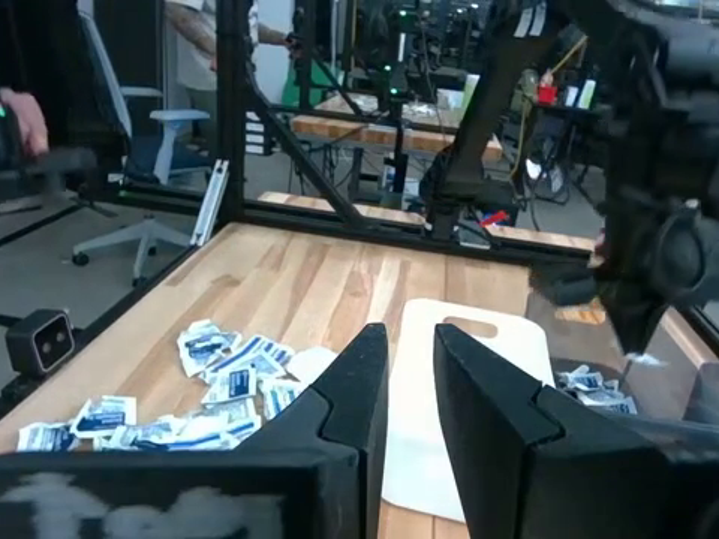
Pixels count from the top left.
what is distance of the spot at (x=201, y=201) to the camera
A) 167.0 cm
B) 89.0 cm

B)

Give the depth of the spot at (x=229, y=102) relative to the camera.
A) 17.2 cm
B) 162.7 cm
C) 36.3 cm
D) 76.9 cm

D)

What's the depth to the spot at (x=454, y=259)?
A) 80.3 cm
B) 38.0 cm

A)

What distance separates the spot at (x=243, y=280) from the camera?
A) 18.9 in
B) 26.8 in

B)

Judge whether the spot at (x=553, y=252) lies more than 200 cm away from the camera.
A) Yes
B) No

B)

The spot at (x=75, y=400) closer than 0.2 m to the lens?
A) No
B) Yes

A)

